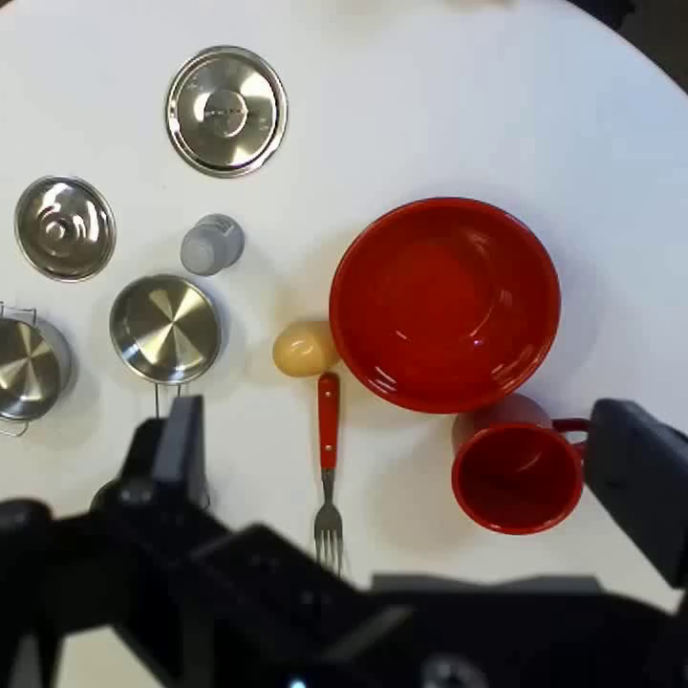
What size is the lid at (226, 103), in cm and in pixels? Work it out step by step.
Actual size ≈ 9.9 cm
Endpoints: (226, 46), (226, 177)
Size in the image = 177 - 46 = 131 px
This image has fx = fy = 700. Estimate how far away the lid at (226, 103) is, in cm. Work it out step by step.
Depth = focal length × actual size / size in the image = 700 × 9.9 / 131 = 52.9 cm
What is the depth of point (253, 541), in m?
0.097
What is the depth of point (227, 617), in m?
0.091
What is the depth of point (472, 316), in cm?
55.1
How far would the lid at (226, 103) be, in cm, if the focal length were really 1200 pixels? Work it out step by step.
Depth = focal length × actual size / size in the image = 1200 × 9.9 / 131 = 90.7 cm
